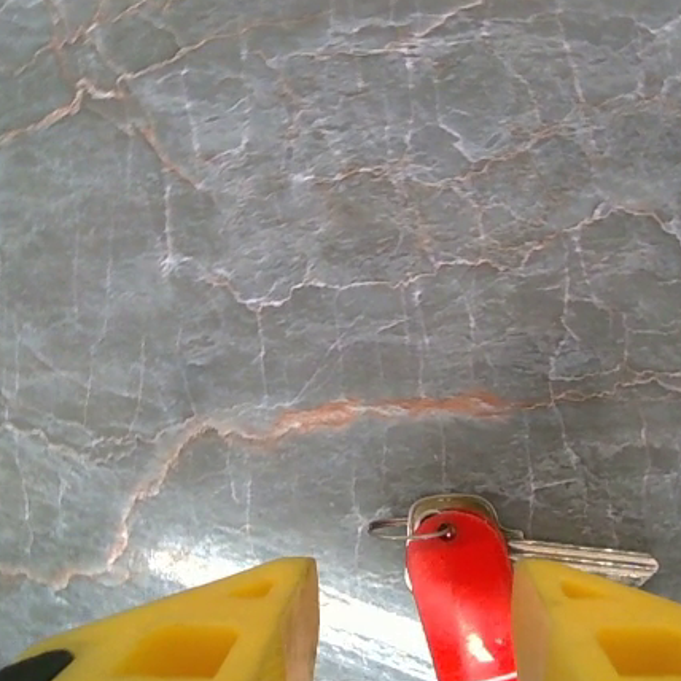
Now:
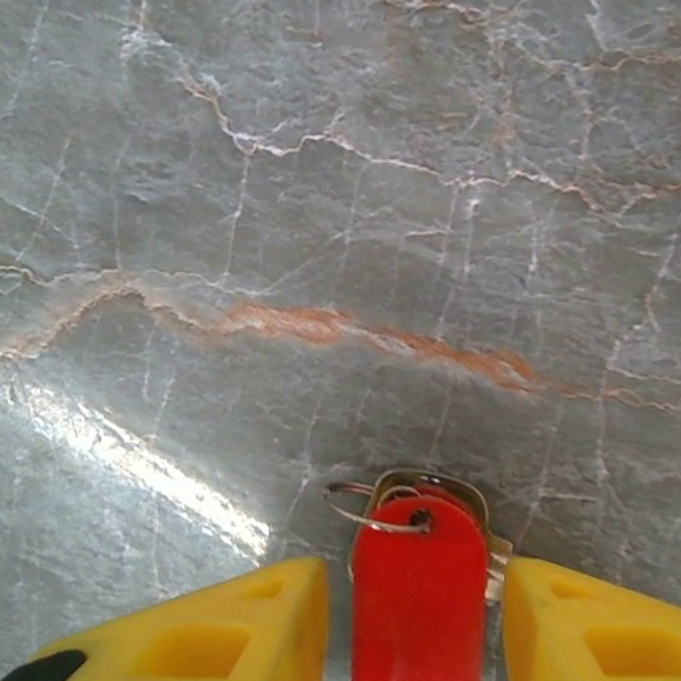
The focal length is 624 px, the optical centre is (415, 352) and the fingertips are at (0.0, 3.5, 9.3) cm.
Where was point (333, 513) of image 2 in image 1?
[385, 545]
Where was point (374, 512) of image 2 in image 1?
[410, 534]
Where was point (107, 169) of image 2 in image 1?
[172, 351]
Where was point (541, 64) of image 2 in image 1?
[433, 186]
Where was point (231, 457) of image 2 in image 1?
[304, 526]
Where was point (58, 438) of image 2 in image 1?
[185, 546]
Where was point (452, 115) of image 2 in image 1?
[384, 240]
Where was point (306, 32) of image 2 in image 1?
[273, 220]
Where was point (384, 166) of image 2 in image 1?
[349, 289]
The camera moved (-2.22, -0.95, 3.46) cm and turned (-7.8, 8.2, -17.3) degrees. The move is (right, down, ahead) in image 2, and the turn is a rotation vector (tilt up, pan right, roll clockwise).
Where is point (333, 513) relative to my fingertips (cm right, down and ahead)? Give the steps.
In image 1: (385, 545)
Lens distortion: small
Corrected for the turn = (385, 545) rotated by (7.8, -8.2, 17.3) degrees = (254, 429)
Disparity in y = 429 − 513 = -84 px
Pixels from centre = 429 − 352 = 77 px
Depth = (focal length × move down − pixels from centre × move ahead) ÷ disparity = (624 × (-0.95) − 77 × 3.46) ÷ (-84) = (-592.8 − 266.42) ÷ (-84) = -859.22 ÷ (-84) = 10.2 cm
Right of the camera = (x − centre x) × depth ÷ focal length = (333 − 415) × 10.2 ÷ 624 = -1.3 cm
Down from the camera = (y − centre y) × depth ÷ focal length = (513 − 352) × 10.2 ÷ 624 = 2.6 cm
Offset = (right, down, depth) − fingertips = (-1.3, 2.6, 10.2) − (0.0, 3.5, 9.3) = (-1.3, -0.9, 0.9) cm
Between the fingers? maybe
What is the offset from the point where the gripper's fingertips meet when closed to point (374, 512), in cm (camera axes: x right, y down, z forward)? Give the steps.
In image 1: (410, 534)
Lens distortion: small
Corrected for the turn = (410, 534) rotated by (7.8, -8.2, 17.3) degrees = (282, 425)
Disparity in x = 282 − 374 = -92 px
Pixels from centre = 282 − 415 = -133 px
Depth = (focal length × move right − pixels from centre × move ahead) ÷ disparity = (624 × (-2.22) − (-133) × 3.46) ÷ (-92) = (-1385.28 − (-460.18)) ÷ (-92) = -925.1 ÷ (-92) = 10.1 cm
Right of the camera = (x − centre x) × depth ÷ focal length = (374 − 415) × 10.1 ÷ 624 = -0.7 cm
Down from the camera = (y − centre y) × depth ÷ focal length = (512 − 352) × 10.1 ÷ 624 = 2.6 cm
Offset = (right, down, depth) − fingertips = (-0.7, 2.6, 10.1) − (0.0, 3.5, 9.3) = (-0.7, -0.9, 0.8) cm
Between the fingers? maybe
